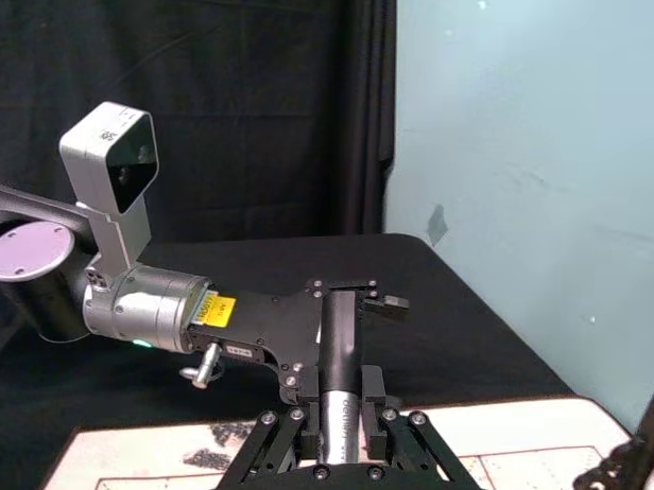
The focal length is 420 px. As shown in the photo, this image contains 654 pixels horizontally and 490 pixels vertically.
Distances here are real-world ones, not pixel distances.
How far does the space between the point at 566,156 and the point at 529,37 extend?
5.93 inches

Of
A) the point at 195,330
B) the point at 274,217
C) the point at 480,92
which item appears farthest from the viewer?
the point at 274,217

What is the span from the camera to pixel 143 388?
0.39 meters

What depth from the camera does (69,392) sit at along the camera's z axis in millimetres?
385

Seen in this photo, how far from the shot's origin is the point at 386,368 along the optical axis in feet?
1.45

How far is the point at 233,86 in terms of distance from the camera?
2.622 feet

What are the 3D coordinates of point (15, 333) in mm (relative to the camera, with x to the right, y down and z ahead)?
(-347, 99, 456)

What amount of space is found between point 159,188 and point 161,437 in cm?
58.5

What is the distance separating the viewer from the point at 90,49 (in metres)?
0.69

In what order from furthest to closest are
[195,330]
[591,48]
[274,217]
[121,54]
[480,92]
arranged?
[274,217]
[121,54]
[480,92]
[591,48]
[195,330]

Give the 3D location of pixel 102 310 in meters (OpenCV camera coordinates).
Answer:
(-0.153, 0.045, 0.281)

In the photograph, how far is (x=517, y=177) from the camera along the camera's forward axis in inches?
19.76

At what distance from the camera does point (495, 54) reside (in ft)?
1.72

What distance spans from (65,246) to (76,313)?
0.05m

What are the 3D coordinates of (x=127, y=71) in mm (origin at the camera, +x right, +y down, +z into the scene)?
(-350, -305, 725)

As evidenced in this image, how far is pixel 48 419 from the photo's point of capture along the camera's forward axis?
1.181ft

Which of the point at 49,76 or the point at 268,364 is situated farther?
the point at 49,76

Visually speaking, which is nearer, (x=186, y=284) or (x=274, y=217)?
(x=186, y=284)

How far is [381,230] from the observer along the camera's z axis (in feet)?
3.12

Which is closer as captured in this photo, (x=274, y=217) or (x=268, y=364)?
(x=268, y=364)

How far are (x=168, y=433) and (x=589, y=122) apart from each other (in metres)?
0.48

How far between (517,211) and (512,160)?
6.3cm

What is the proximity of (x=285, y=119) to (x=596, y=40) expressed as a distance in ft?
1.92
